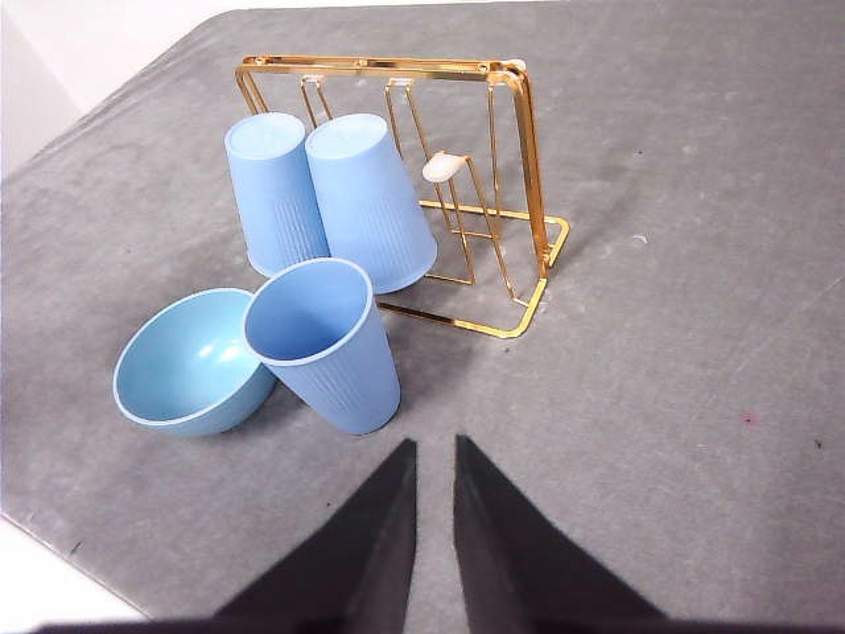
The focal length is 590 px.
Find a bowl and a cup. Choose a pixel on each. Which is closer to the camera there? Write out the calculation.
Bowl: pixel (189, 377), depth ≈ 46.7 cm
Cup: pixel (312, 322), depth ≈ 39.0 cm
Depths: 39.0 < 46.7
Answer: cup
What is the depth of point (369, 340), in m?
0.347
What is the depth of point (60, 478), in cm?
45.8
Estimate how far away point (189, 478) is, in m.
0.428
